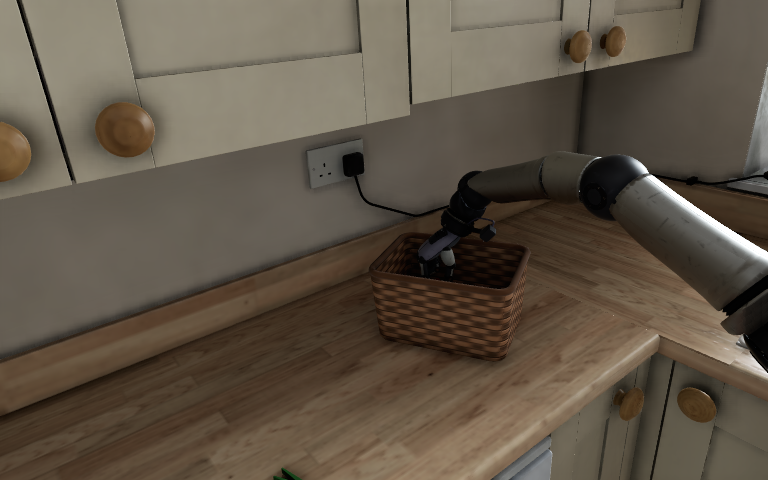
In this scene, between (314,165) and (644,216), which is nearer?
(644,216)

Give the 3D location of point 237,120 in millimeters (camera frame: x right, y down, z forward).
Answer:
(-192, -157, 699)

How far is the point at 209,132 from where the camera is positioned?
681 mm

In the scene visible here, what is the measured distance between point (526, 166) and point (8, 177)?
671mm

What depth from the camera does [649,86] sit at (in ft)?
4.957

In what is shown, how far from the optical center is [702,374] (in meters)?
0.994

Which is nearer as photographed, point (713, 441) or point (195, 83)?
point (195, 83)

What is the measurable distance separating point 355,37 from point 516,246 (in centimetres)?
51.7

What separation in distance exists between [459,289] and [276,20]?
51.4 centimetres

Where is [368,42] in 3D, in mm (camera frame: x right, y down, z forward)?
(-23, -291, 785)

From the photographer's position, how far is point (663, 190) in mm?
668

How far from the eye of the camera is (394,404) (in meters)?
0.882

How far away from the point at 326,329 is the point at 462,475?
17.67 inches

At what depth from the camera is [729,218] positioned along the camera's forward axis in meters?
1.425

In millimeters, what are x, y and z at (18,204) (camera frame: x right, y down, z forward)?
(-583, -57, 850)

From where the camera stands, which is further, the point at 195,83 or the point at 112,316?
the point at 112,316

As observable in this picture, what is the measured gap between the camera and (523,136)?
1.567 m

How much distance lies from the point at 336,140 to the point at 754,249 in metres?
0.812

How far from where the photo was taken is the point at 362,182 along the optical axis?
125.5 centimetres

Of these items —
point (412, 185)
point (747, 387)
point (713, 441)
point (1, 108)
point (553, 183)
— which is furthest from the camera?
point (412, 185)

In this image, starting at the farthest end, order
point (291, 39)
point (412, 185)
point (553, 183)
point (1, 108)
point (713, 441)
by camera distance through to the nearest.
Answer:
point (412, 185) > point (713, 441) > point (553, 183) > point (291, 39) > point (1, 108)

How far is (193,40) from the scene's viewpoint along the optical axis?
64.3cm

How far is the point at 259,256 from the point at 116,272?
281mm
